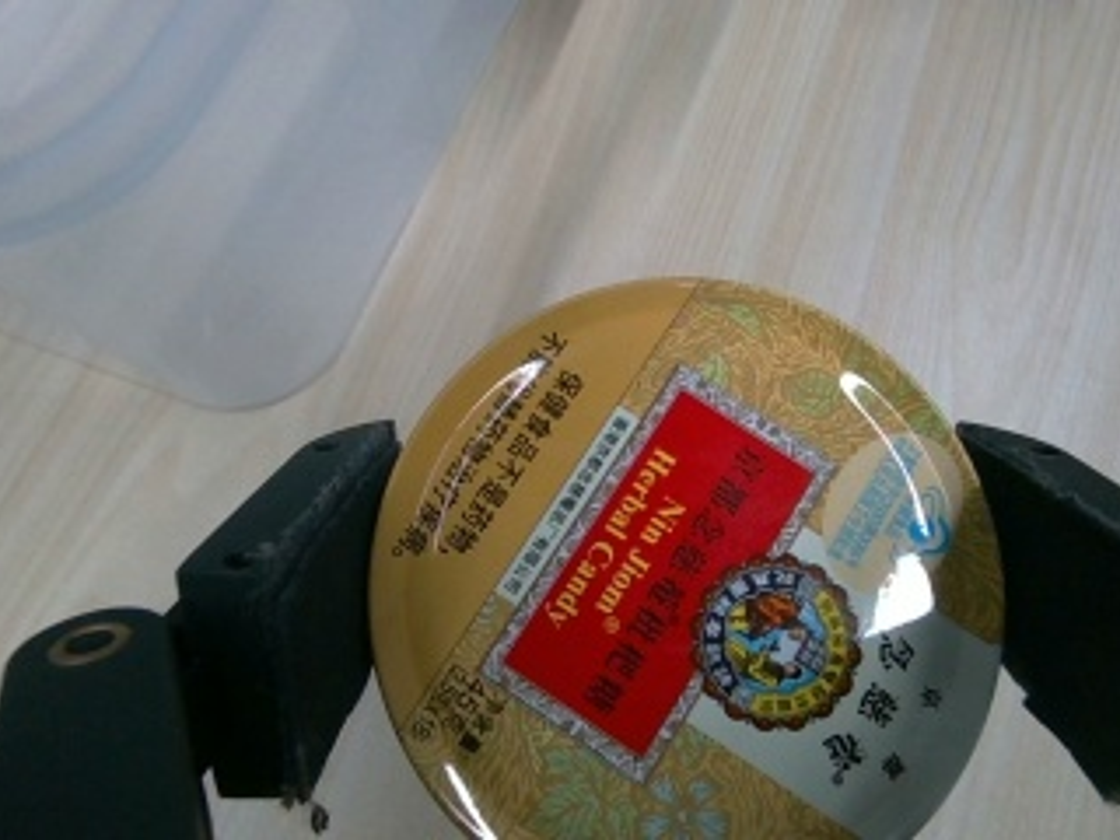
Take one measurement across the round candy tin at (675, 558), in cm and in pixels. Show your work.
Actual span ≈ 6.5 cm
Edges: (376, 558), (995, 558)
Span in the image = 995 − 376 = 619 px
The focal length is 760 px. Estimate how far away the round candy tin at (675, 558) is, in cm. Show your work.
Depth = focal length × actual span ÷ span in the image = 760 × 6.5 ÷ 619 = 8.0 cm
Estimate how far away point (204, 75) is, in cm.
22.0
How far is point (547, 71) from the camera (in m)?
0.225
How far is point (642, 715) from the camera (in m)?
0.075
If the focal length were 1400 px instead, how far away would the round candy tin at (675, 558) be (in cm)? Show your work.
Depth = focal length × actual span ÷ span in the image = 1400 × 6.5 ÷ 619 = 14.7 cm
